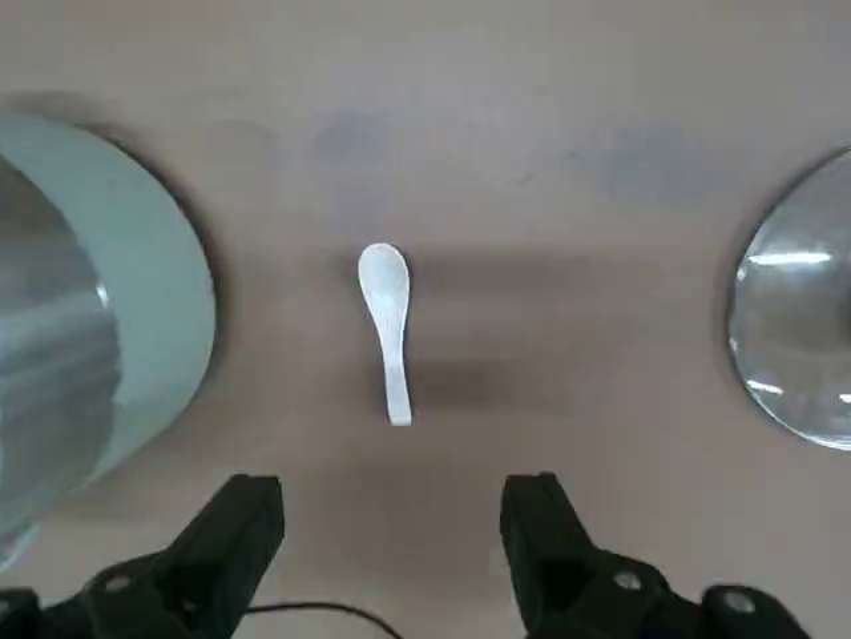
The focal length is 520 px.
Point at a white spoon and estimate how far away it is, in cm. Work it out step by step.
Location: (387, 328)
Edges: (384, 242), (386, 406)
Size in the image = sqrt((386 - 384)^2 + (406 - 242)^2) = 164 px
Actual size ≈ 13.1 cm
Distance from the camera = focal length * actual size / size in the image = 520 * 13.1 / 164 = 41.5 cm
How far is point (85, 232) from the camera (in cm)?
25.7
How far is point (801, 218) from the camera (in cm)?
35.9
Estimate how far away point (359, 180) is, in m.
0.369
